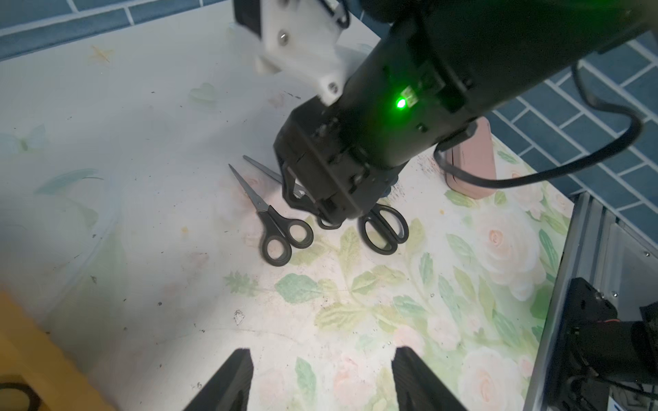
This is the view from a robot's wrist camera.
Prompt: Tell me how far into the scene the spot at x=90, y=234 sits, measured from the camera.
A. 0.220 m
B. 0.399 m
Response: A

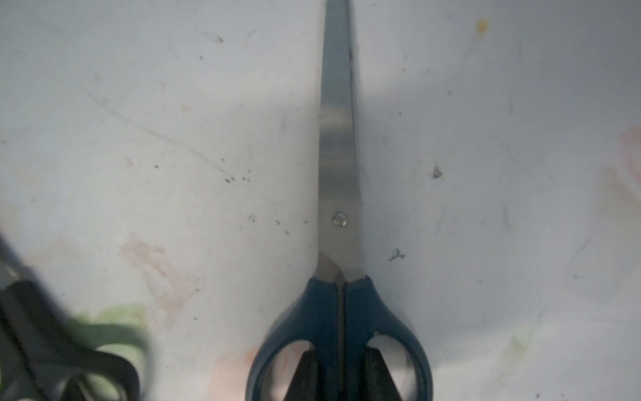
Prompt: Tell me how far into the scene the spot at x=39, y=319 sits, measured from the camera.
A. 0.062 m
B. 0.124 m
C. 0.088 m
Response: C

